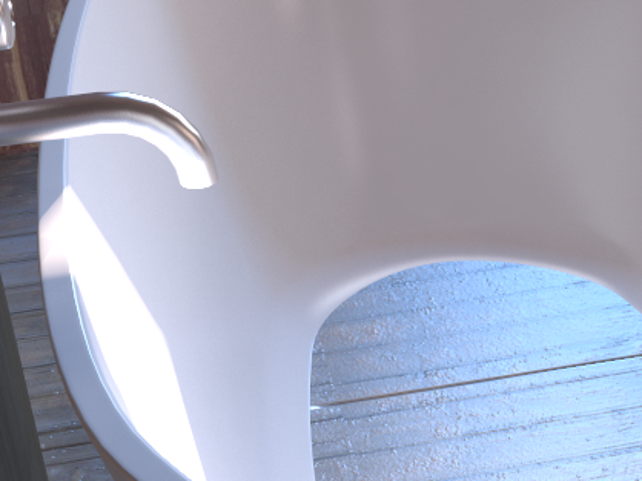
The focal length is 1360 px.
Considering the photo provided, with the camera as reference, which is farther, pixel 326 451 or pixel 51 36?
pixel 51 36

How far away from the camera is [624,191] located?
93.2 inches

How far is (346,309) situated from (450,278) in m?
0.20

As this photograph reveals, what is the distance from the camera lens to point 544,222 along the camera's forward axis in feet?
8.00

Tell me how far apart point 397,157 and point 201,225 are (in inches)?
21.2

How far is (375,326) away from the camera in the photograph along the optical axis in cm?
227

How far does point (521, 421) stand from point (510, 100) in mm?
695

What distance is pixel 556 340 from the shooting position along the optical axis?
2193 millimetres

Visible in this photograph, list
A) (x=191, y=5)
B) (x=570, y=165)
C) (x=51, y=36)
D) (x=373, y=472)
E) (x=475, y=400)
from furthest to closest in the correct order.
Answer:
(x=51, y=36), (x=570, y=165), (x=191, y=5), (x=475, y=400), (x=373, y=472)

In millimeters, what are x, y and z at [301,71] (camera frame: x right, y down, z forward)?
(-34, -298, 2427)

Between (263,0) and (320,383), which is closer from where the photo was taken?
(320,383)

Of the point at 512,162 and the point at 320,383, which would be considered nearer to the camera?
the point at 320,383

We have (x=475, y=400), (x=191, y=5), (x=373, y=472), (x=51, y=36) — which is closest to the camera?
(x=373, y=472)

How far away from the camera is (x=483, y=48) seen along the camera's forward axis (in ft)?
8.13

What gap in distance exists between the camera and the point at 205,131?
223 centimetres

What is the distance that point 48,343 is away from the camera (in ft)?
7.53

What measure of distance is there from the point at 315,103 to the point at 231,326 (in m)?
0.56

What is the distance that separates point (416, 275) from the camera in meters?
2.40

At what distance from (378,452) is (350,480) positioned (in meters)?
0.07

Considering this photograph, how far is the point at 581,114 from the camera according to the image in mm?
2417

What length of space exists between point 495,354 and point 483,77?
57 cm

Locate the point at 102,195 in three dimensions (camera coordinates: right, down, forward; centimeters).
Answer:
(-24, -5, 151)

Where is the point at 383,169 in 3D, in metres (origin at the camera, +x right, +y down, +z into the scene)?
(0.11, -0.13, 2.48)
